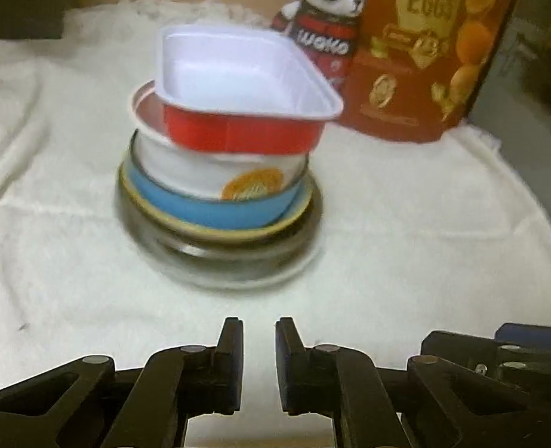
### What's the camera depth reading for the spot at 15,310? Report lengths in centimeters. A rough figure will do.
About 29 centimeters.

### What's the camera depth reading for the spot at 292,392? Report lengths in centimeters. A rough figure will do.
About 11 centimeters.

### What's the camera depth reading for the spot at 203,217? Report lengths in centimeters. A rough figure will do.
About 31 centimeters.

### What's the camera depth reading for the spot at 30,223? Report lengths in centimeters. A rough figure will do.
About 36 centimeters.

### What's the camera depth reading for the spot at 404,79? Report lengths in centimeters. A rough figure will do.
About 56 centimeters.

### What's the camera depth reading for the spot at 215,161? Report lengths in centimeters. A rough figure will do.
About 28 centimeters.

### Range to the spot at 126,222? Report lengths in centimeters. A rough figure will do.
About 33 centimeters.

